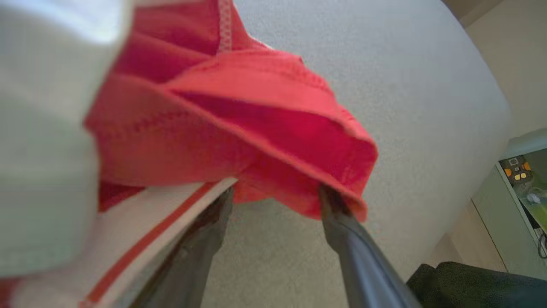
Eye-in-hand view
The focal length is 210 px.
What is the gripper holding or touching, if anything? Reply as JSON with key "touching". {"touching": "red fabric"}
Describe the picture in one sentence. A gripper's two dark fingers reach toward a pile of red, white and pale fabric on a grey surface with a rounded edge.
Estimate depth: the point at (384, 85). 29.9 cm
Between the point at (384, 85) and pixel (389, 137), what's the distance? 8.4 cm
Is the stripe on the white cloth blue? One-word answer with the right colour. Red
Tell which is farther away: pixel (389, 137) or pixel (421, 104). pixel (421, 104)
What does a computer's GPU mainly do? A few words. Processes graphics and parallel calculations
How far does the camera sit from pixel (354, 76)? 27.8 cm
